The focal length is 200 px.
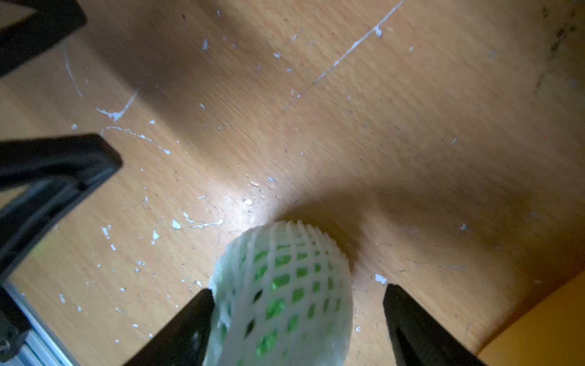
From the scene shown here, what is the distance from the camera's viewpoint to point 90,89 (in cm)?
17.2

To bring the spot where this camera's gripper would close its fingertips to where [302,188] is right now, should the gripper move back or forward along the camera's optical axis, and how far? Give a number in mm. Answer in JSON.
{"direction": "forward", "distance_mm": 44}

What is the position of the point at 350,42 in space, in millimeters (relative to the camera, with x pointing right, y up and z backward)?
(32, 75, -120)

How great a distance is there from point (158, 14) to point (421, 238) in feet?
0.750

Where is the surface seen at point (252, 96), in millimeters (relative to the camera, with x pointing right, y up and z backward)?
(-30, 53, -139)

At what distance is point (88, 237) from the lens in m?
0.200

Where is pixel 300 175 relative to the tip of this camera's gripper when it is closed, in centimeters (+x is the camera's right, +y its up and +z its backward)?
(0.3, 5.4, -4.3)

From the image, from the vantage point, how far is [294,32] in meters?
0.126

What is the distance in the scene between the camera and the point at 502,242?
0.377 ft

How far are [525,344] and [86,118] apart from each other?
1.114 feet

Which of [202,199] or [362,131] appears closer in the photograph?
[362,131]

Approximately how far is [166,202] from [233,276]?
0.376 ft

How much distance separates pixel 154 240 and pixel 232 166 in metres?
0.102

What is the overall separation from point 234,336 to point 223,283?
0.084ft

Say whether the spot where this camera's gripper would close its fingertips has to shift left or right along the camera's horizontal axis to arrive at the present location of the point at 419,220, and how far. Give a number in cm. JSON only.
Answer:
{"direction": "right", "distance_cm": 7.4}

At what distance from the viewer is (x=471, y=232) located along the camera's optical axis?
118 mm

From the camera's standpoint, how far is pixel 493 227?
0.377ft

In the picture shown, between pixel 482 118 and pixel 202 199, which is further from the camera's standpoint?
pixel 202 199

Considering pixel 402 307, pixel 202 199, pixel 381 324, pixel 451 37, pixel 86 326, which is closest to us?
pixel 402 307

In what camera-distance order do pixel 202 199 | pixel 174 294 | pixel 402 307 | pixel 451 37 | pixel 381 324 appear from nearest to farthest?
pixel 402 307, pixel 451 37, pixel 381 324, pixel 202 199, pixel 174 294

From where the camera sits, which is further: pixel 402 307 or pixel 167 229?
pixel 167 229

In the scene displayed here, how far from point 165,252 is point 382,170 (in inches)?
7.35

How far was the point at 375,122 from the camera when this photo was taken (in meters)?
0.122

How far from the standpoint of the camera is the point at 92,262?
204mm

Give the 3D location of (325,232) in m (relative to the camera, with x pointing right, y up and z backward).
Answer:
(0.020, -0.032, -0.134)

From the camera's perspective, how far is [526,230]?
0.111m

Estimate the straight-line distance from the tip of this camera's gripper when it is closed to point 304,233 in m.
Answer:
0.030
